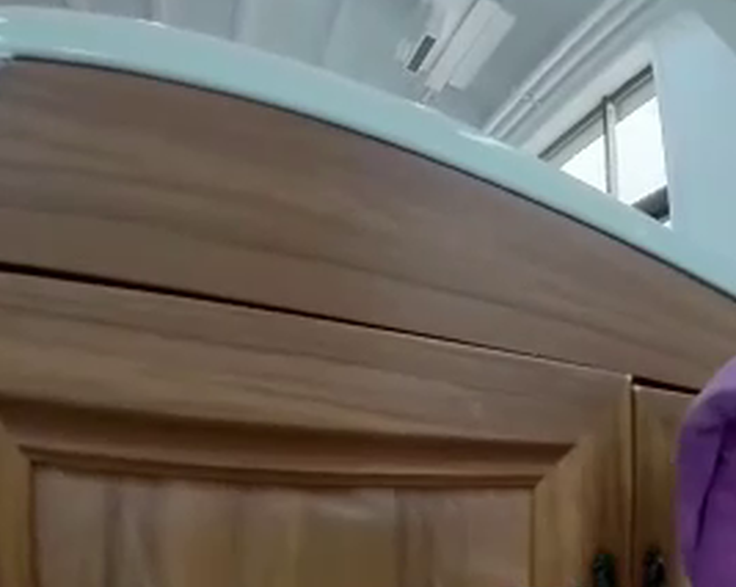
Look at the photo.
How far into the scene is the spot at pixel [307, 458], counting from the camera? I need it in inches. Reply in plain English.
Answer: Looks like 5.0 in.
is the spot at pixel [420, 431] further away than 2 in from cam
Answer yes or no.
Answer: yes
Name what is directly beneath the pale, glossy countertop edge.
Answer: A wooden cabinet.
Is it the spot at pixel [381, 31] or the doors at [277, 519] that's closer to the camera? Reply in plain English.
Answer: The doors at [277, 519] is nearer the lens.
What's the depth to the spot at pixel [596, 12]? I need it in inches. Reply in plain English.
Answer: Roughly 143.8 in.
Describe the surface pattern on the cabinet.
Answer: The cabinet has a brown wood-grain pattern with darker streaks.
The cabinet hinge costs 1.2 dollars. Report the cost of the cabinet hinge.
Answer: 1.2 dollars
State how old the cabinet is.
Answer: Can't tell from the photo.
